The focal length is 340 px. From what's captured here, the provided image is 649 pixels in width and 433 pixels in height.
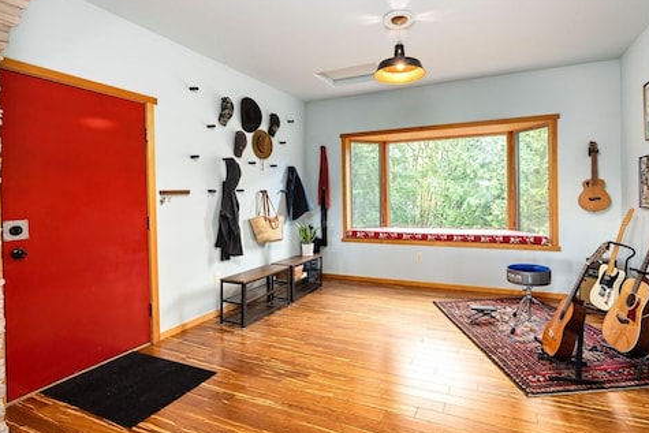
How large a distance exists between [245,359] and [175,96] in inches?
94.8

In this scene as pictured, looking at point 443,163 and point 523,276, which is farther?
point 443,163

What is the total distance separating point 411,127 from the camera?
444cm

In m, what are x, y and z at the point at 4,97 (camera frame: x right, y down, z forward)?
(-1.93, -0.73, 2.22)

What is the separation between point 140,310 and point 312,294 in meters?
1.97

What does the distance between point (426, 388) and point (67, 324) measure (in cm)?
251

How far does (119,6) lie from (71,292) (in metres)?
2.12

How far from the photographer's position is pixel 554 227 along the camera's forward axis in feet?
12.4

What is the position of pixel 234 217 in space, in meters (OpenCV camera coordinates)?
(-0.95, 0.00, 3.78)

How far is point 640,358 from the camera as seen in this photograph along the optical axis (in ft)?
6.79

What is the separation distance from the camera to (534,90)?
3725mm

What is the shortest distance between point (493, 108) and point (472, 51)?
1044 mm

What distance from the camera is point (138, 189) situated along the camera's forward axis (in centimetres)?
300

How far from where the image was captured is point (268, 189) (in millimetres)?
4508

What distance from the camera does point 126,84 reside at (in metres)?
2.85

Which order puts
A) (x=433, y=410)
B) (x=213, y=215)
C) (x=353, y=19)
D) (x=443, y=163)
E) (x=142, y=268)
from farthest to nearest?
(x=443, y=163)
(x=213, y=215)
(x=142, y=268)
(x=353, y=19)
(x=433, y=410)

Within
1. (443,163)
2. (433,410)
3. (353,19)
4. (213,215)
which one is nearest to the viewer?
(433,410)

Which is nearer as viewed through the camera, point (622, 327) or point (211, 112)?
point (622, 327)

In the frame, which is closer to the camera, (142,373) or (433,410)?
(433,410)

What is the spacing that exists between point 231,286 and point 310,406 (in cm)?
204

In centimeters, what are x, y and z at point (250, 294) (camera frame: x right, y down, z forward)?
(-85, 91, 421)

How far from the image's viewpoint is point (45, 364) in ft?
8.22

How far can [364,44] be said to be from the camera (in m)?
3.07
